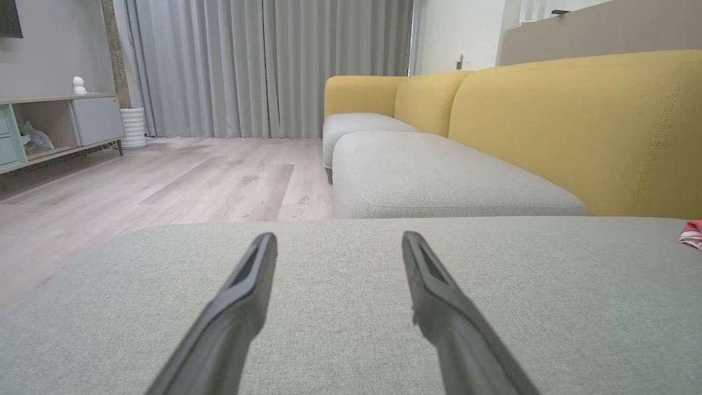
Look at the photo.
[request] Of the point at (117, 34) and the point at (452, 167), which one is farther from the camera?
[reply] The point at (117, 34).
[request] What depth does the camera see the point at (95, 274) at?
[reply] 33.7 centimetres.
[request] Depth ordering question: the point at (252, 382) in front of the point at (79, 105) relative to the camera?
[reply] Yes.
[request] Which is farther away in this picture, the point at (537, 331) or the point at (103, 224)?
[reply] The point at (103, 224).
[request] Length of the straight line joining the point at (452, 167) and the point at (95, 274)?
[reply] 78.6 centimetres.
